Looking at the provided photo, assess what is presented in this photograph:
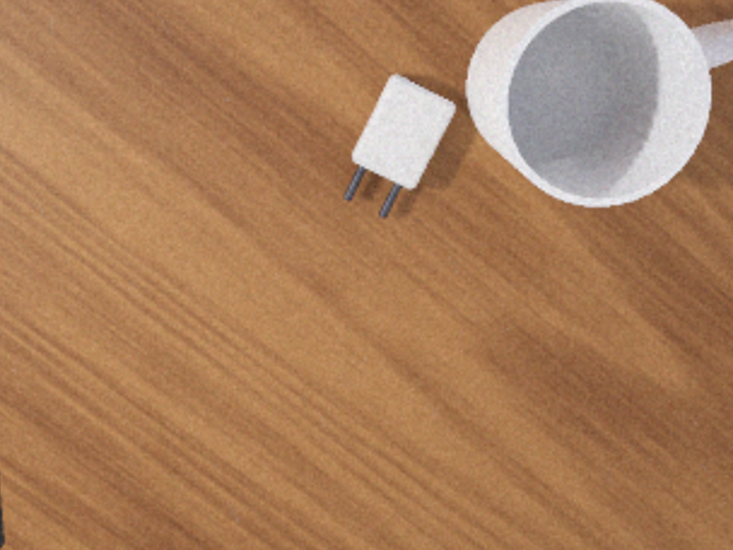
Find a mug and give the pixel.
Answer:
(599, 92)

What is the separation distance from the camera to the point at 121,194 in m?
0.424

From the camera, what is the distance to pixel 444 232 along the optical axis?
430mm

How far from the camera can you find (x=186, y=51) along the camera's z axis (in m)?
0.405

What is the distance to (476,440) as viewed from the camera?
460mm

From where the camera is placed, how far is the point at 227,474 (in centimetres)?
46.5

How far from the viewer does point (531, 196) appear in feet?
1.394

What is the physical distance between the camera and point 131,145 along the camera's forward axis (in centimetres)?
41.7

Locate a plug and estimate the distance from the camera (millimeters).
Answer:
(401, 136), 401 millimeters

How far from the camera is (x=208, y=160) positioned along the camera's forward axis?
41.9 cm
